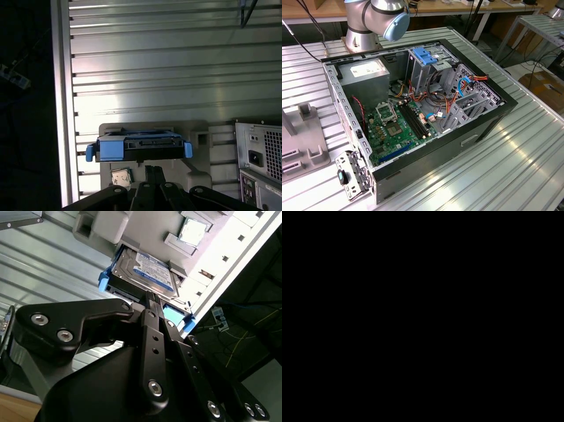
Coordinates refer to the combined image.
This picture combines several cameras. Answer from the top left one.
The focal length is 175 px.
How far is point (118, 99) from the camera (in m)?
0.353
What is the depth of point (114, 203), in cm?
9.6
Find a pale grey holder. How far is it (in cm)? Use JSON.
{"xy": [198, 132], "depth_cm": 30.8}
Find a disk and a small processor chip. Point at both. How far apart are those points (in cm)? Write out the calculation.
Disk: at (141, 147), depth: about 19.7 cm
Small processor chip: at (120, 178), depth: about 32.7 cm
Gap in the image plane: about 9.7 cm
Depth gap = 32.7 - 19.7 = 13.0 cm
Straight-line distance = sqrt(gap in the image plane^2 + depth gap^2) = sqrt(9.7^2 + 13.0^2) = 16.2 cm
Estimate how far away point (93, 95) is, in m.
0.353
